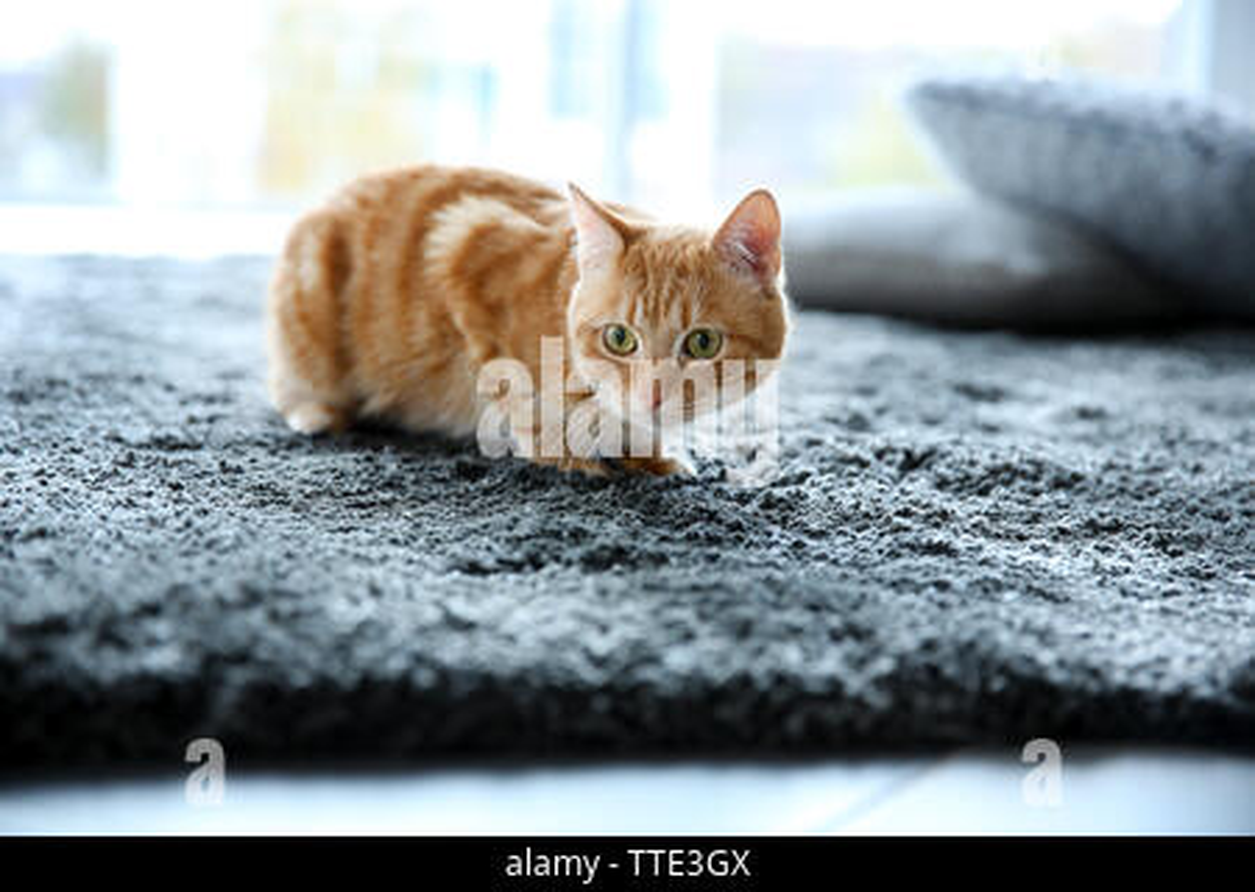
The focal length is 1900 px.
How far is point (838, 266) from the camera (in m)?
1.46
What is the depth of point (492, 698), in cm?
70.1
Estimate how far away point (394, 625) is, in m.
0.73
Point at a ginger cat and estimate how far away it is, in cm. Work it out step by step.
Position in the image: (503, 294)
Edge pixels: (269, 305), (787, 316)
Size in pixels = √((787 - 269)² + (316 - 305)²) = 518 px
True size ≈ 27.0 cm
Depth = focal length × true size / size in pixels = 1900 × 27.0 / 518 = 99.0 cm
